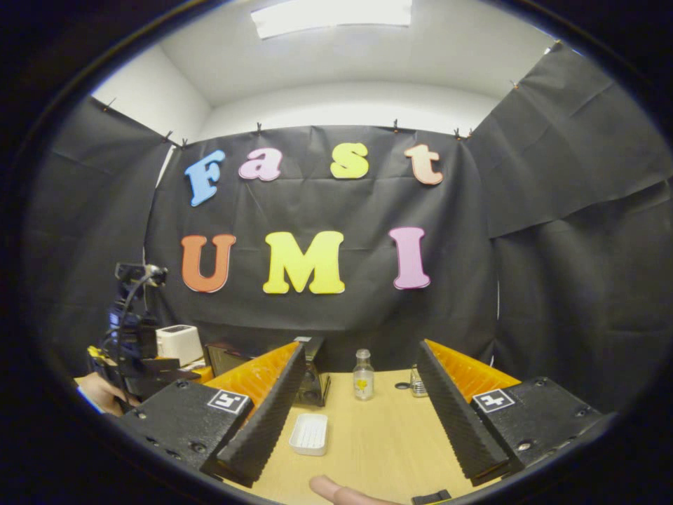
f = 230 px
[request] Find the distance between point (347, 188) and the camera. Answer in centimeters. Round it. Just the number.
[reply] 104
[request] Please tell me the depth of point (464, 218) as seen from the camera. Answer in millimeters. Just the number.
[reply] 971
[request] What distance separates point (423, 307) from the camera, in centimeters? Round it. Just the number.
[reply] 90
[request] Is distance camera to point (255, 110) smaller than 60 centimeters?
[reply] no
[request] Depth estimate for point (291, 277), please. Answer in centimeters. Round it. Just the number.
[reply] 95
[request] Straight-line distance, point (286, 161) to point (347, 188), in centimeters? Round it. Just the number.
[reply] 37
